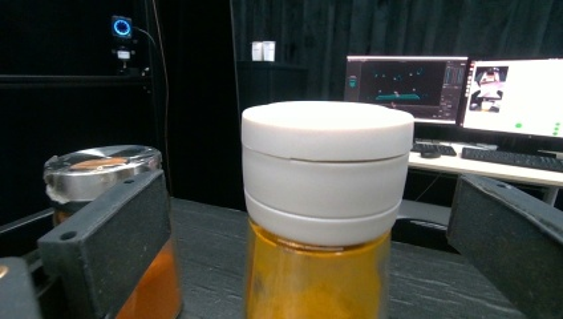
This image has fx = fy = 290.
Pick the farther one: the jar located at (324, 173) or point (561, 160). point (561, 160)
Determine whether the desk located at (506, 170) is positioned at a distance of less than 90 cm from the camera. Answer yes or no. no
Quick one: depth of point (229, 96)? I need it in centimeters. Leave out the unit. 119.9
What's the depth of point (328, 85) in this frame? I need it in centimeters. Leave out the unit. 217.1
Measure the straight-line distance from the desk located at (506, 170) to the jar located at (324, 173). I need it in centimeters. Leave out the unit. 141.5
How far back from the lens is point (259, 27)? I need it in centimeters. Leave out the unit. 226.2
